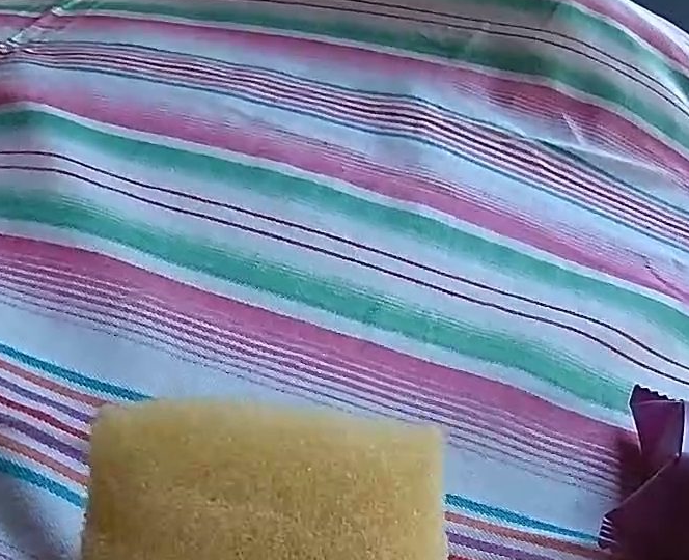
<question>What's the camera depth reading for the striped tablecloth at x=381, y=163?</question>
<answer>around 0.240 m</answer>
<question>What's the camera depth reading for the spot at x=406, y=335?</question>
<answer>around 0.179 m</answer>
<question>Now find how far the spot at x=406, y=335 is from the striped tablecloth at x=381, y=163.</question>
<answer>around 0.085 m</answer>
